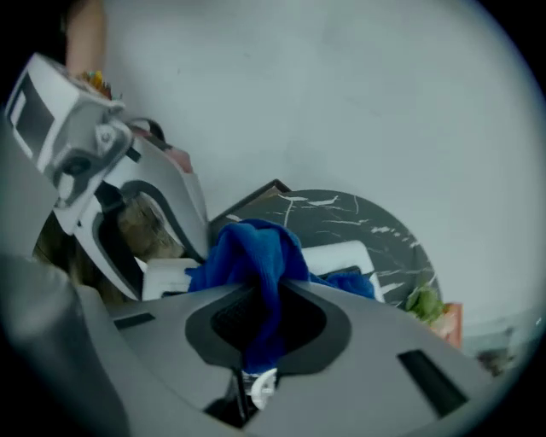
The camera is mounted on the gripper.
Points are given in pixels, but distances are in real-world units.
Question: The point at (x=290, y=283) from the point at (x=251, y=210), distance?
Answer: 19 cm

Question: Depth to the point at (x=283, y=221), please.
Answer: 25 cm

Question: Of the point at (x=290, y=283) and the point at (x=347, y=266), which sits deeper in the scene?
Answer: The point at (x=347, y=266)

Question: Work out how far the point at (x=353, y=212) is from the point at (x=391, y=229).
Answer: 14 cm

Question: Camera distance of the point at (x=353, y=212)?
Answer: 29 cm

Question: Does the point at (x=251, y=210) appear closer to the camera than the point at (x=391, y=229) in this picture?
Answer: Yes

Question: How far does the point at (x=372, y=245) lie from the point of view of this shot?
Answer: 25 cm

